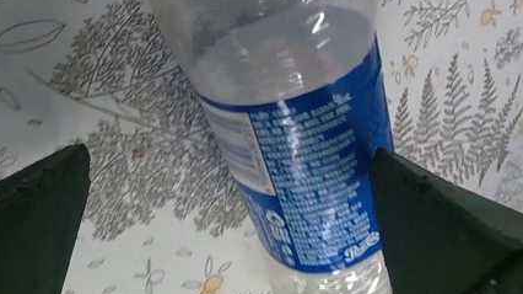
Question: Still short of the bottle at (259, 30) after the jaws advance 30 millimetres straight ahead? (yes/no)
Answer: No

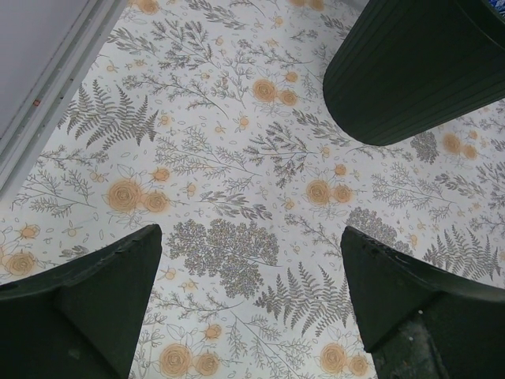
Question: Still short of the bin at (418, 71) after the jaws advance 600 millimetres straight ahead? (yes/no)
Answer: No

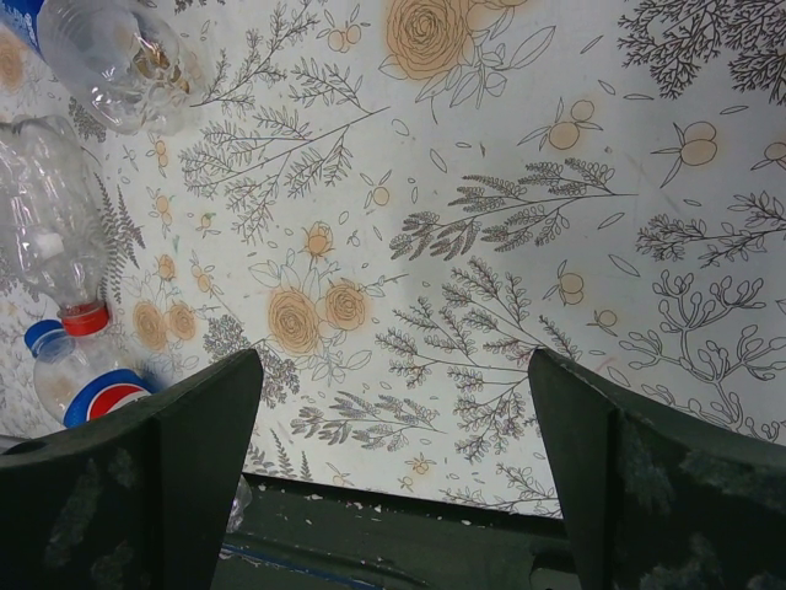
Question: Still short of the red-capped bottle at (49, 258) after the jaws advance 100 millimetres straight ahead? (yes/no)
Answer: Yes

